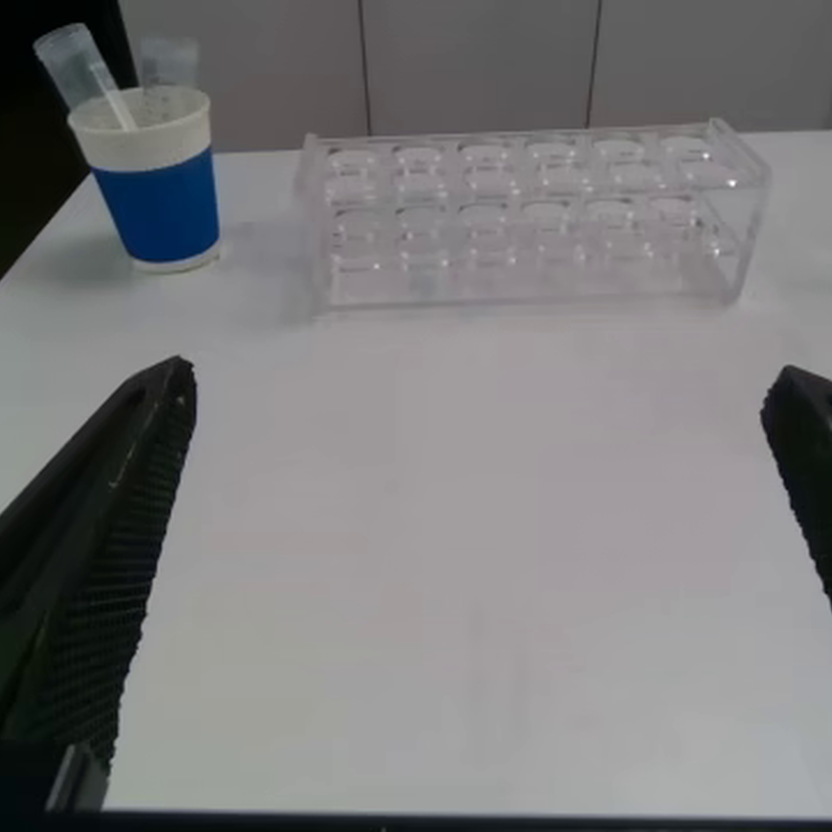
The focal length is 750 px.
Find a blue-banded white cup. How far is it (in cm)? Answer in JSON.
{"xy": [149, 160], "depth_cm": 40.6}
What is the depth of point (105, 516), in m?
0.085
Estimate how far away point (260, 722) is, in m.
0.241
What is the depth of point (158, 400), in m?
0.104
